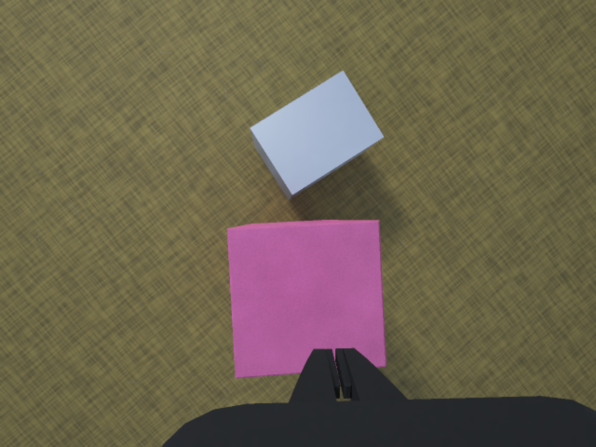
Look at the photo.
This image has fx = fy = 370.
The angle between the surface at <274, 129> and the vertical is 90 deg.
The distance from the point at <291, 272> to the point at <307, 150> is 13.2cm.
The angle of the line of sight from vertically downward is 4 deg.
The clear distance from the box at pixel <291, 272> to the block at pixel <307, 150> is 2.0cm.
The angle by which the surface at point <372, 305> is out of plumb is 90 deg.
